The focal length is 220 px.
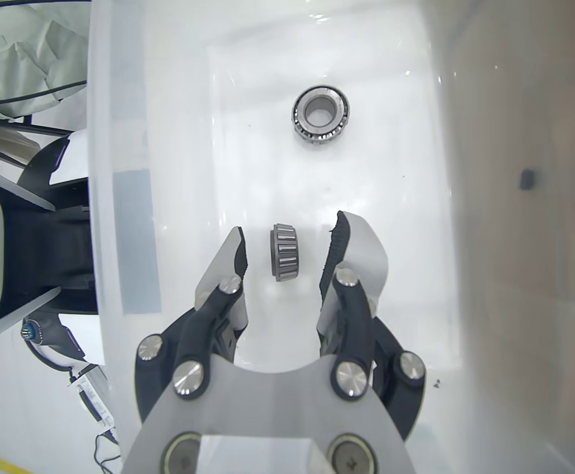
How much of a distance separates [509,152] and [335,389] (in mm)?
134

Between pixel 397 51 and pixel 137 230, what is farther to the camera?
pixel 137 230

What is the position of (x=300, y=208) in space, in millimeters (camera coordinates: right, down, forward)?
(10, -22, 160)

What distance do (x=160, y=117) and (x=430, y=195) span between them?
0.723ft

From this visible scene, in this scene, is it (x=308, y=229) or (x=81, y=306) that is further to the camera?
(x=81, y=306)

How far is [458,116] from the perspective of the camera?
132 mm

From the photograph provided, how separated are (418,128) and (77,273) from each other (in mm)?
655

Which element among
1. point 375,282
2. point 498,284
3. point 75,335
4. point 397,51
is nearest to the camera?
point 375,282

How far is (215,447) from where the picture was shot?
4.5 centimetres

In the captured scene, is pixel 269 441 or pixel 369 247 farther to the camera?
pixel 369 247

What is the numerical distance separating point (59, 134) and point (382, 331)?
85.5 centimetres

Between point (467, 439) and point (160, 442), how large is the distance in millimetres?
221

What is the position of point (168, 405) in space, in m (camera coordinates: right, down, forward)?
(-0.030, 0.043, 0.053)

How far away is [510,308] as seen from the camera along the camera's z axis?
0.361 ft

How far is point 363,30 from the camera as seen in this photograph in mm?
146

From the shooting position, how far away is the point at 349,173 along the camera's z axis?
0.505 feet

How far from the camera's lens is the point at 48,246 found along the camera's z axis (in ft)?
1.386

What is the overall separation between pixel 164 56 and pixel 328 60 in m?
0.140

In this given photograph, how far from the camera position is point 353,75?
5.90 inches

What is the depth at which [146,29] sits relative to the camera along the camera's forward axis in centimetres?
17.1

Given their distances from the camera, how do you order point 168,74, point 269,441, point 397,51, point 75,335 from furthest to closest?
point 75,335, point 168,74, point 397,51, point 269,441

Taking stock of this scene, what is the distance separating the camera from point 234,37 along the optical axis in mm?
161

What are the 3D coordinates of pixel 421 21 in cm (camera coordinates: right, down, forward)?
(9.8, -15.6, 13.8)
